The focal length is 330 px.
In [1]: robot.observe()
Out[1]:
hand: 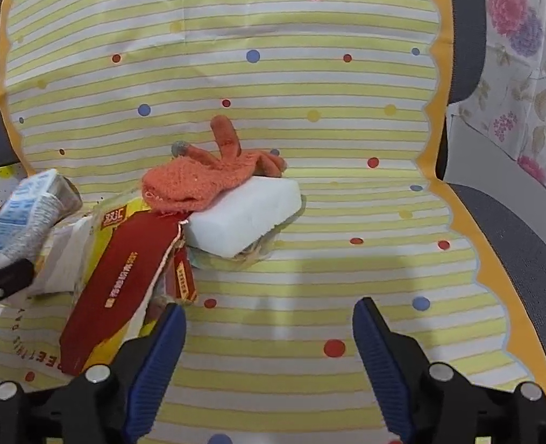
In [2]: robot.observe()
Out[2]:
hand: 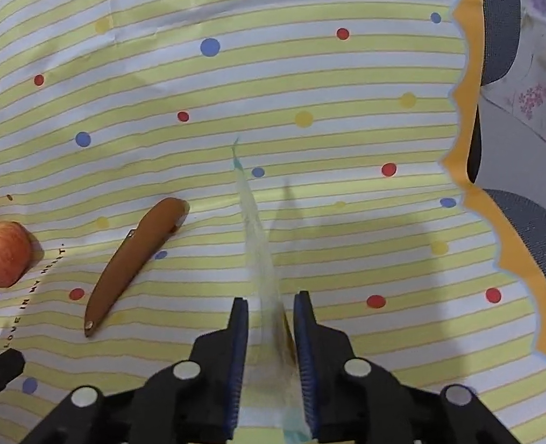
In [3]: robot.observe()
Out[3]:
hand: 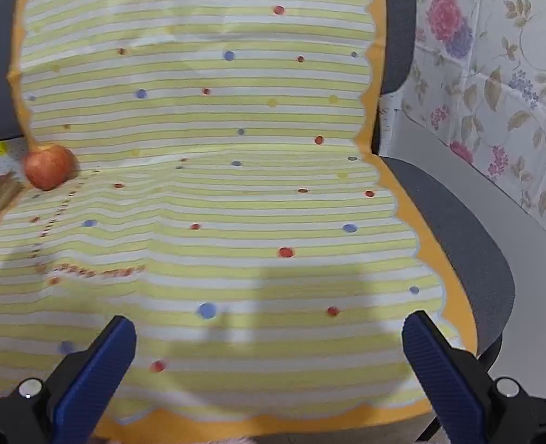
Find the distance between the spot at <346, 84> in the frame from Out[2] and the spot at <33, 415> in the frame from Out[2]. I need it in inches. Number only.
13.4
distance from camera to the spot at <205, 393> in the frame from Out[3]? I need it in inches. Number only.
8.0
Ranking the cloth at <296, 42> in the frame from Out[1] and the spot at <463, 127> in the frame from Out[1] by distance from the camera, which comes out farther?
spot at <463, 127> in the frame from Out[1]
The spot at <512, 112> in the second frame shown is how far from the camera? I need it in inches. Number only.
17.0
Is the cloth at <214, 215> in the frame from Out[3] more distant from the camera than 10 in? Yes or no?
Yes
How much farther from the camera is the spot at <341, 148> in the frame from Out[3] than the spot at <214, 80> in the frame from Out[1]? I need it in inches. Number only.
7.0
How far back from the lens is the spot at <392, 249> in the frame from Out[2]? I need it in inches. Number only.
9.3
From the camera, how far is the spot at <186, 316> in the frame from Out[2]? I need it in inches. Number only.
8.5
